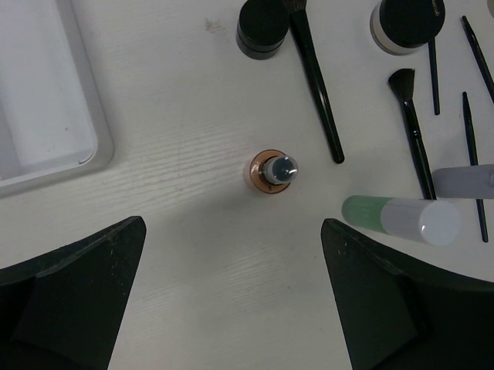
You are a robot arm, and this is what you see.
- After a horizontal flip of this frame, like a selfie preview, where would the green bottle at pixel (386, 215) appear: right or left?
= left
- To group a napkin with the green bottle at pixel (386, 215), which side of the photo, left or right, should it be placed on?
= right
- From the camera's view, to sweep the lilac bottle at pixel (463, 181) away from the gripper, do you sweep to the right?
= yes
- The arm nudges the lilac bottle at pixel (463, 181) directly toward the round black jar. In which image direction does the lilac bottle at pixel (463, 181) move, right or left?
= left
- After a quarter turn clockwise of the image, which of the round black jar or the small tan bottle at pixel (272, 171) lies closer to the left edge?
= the small tan bottle
